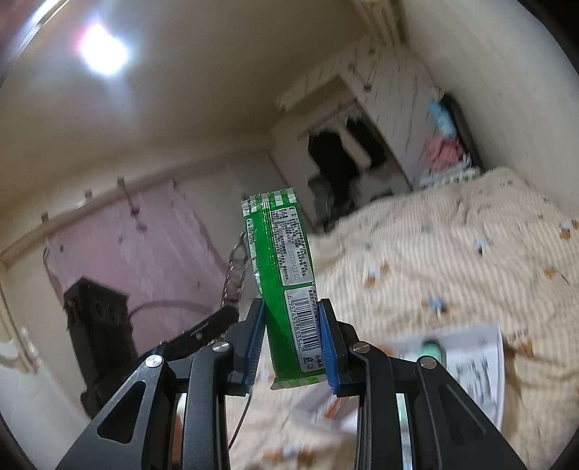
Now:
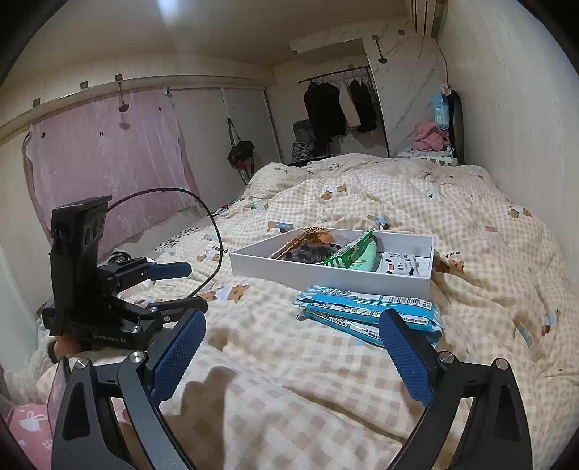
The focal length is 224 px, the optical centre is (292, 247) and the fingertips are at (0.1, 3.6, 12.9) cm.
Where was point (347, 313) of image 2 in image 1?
out of view
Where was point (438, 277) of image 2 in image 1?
[508, 369]
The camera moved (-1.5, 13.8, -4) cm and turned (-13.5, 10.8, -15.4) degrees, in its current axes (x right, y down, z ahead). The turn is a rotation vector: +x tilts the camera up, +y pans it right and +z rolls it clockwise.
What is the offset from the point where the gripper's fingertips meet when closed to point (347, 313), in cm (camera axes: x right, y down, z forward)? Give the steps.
In image 1: out of view, so can't triangulate
Depth by eye ≈ 17.6 cm
Right of the camera ≈ 4.6 cm
Down from the camera ≈ 5.5 cm
From the fingertips = (right, down, depth) - fingertips = (4.6, 5.5, 17.6) - (0.1, 3.6, 12.9) = (4.5, 1.9, 4.7) cm
Between the fingers? no
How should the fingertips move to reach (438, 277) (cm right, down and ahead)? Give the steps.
In image 1: (508, 369)
Lens distortion: too large to triangulate
Depth by eye ≈ 28.0 cm
Right of the camera ≈ 21.8 cm
Down from the camera ≈ 4.4 cm
From the fingertips = (right, down, depth) - fingertips = (21.8, 4.4, 28.0) - (0.1, 3.6, 12.9) = (21.7, 0.8, 15.1) cm
Between the fingers? no
